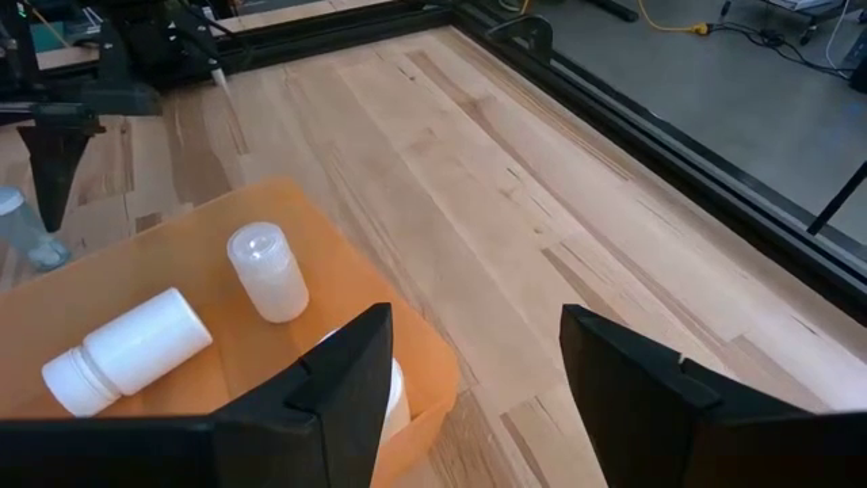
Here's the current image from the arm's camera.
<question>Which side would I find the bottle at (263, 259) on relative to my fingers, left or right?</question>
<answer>To grasp the bottle at (263, 259), the jaws have to slide left.</answer>
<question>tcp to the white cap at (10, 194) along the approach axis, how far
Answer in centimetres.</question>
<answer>The gripper's remaining advance to be level with the white cap at (10, 194) is 18.3 cm.</answer>
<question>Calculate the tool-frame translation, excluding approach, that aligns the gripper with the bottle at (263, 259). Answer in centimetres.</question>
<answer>To center the bottle at (263, 259) on the tool axis, the gripper moves 10.8 cm left and 3.5 cm down.</answer>
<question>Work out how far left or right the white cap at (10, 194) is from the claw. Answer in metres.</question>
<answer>The arm's lateral step to align the jaws with the white cap at (10, 194) is 0.293 m left.</answer>
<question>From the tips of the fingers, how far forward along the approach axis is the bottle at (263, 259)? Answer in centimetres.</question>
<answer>Ignoring sideways offset, the bottle at (263, 259) is ahead of the fingertips along the approach axis by 12.6 cm.</answer>
